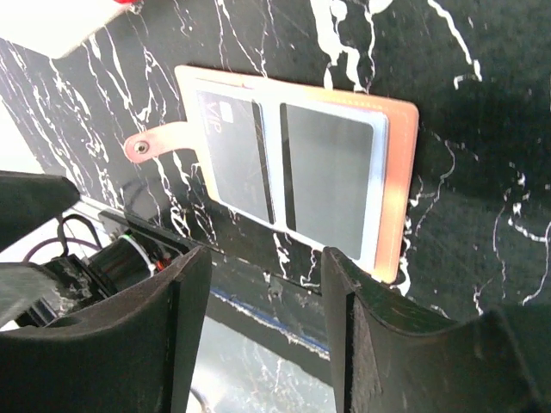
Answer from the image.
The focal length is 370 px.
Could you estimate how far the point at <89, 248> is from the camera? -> About 21.1 in.
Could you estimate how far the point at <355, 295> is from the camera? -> About 3.6 in.
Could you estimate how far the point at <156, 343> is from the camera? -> About 3.3 in.
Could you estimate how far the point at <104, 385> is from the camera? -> About 2.4 in.
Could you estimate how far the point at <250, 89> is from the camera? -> About 8.1 in.
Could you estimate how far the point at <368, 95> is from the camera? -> About 6.6 in.
